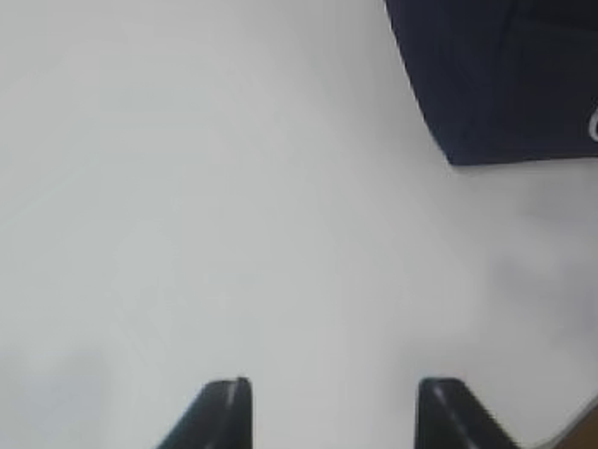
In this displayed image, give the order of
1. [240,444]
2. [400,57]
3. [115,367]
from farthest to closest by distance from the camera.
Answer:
[400,57], [115,367], [240,444]

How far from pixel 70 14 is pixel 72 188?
0.452 feet

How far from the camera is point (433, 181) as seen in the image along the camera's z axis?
1.398ft

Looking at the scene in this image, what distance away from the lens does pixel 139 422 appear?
13.96 inches

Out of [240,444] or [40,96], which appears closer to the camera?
[240,444]

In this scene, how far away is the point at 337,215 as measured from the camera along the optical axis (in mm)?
415

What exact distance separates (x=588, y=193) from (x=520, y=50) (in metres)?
0.10

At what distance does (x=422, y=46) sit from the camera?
0.42 m

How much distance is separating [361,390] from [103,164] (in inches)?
7.18

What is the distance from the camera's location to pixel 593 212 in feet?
1.35

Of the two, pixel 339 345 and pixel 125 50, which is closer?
pixel 339 345

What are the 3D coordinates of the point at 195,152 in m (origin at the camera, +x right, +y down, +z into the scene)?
(-0.054, -0.038, 0.443)

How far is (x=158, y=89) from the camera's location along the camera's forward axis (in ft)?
1.55

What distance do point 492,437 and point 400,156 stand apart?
0.35 meters

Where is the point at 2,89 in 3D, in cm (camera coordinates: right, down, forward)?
(-16.5, -7.5, 47.4)

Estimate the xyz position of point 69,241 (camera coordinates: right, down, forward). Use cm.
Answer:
(-11.1, 0.8, 41.1)

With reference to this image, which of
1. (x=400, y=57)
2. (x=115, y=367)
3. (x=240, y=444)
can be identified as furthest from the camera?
(x=400, y=57)

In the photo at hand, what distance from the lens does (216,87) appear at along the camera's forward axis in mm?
471

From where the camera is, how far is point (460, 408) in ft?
0.34

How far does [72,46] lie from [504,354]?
30.2cm

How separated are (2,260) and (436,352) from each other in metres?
0.21

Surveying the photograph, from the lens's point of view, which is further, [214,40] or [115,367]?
[214,40]

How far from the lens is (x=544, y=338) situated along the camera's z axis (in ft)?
1.22
